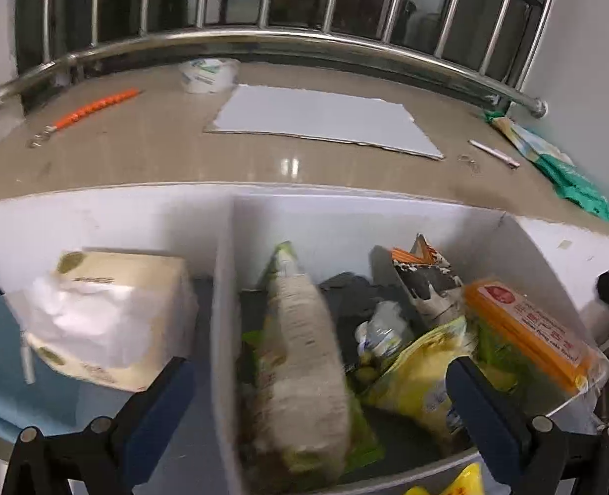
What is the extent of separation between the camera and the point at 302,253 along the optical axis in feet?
0.891

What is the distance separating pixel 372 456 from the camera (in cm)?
18.8

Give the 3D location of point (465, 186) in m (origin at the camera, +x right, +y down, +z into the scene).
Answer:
(0.174, -0.069, 0.296)

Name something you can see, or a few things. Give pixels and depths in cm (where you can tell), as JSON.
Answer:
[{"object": "white cardboard box", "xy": [225, 324]}, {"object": "long pale paper-look snack bag", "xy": [302, 374], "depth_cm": 17.6}]

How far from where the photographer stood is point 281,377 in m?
0.176

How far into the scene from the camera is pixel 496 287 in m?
0.225

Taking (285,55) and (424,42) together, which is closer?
(424,42)

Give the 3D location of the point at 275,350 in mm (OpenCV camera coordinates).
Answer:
(-20, 68, 193)

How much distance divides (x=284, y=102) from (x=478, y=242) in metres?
0.306

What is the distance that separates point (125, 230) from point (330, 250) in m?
0.194

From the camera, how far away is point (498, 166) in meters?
0.375

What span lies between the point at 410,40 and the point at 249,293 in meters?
0.633

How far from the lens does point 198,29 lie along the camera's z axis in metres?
0.460

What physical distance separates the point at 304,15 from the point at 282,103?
0.321 meters

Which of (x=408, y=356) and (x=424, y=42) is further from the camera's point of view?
(x=424, y=42)

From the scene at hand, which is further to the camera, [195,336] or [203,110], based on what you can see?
[203,110]

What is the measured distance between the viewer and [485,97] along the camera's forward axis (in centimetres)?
70.8

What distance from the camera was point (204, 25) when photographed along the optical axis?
467mm
